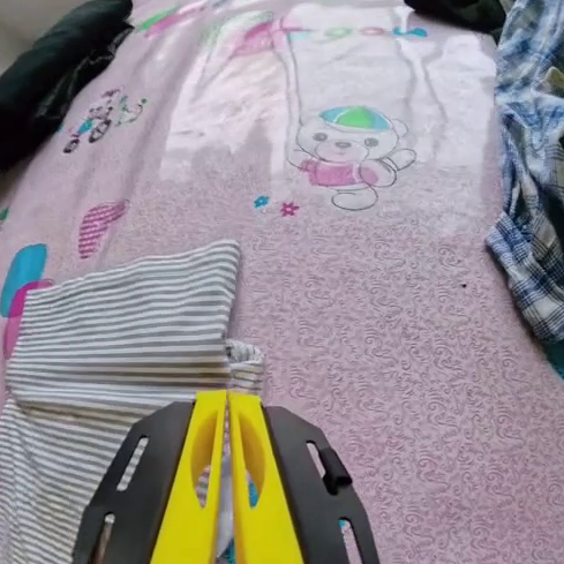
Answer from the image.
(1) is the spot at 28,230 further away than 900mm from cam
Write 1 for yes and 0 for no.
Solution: 0
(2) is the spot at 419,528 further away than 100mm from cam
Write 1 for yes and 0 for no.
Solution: 1
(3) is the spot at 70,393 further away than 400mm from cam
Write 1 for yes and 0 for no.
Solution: 0
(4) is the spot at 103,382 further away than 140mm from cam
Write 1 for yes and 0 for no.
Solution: 1
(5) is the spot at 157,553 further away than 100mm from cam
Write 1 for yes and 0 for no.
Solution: 0
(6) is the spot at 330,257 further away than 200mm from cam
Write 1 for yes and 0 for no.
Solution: 1
